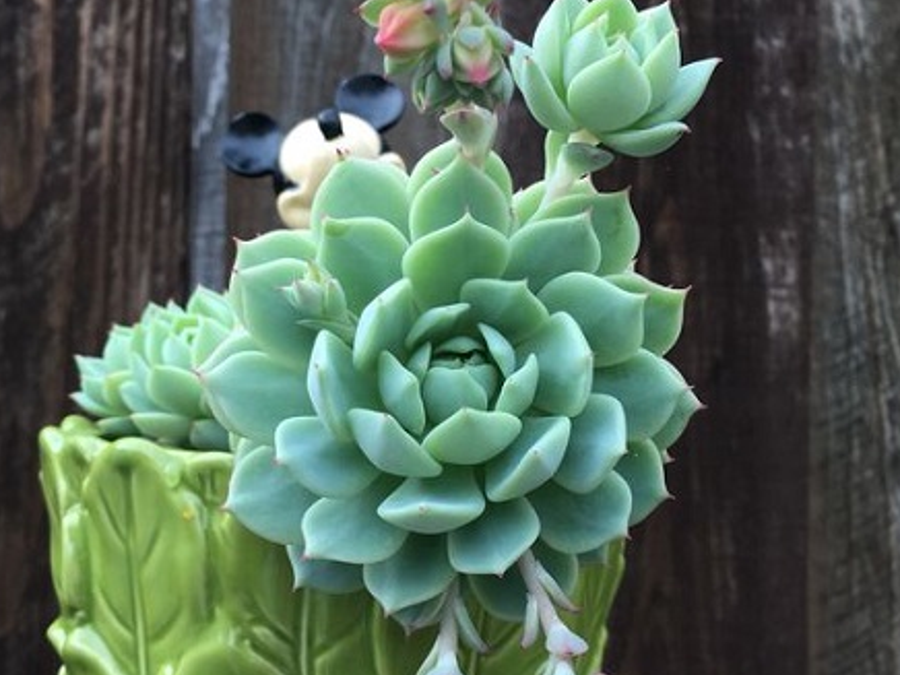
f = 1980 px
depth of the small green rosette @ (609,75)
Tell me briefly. Close to 0.423 m.
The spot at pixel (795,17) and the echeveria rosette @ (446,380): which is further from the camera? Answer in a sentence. It's the spot at pixel (795,17).
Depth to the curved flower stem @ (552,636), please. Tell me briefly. 0.395 m or so.
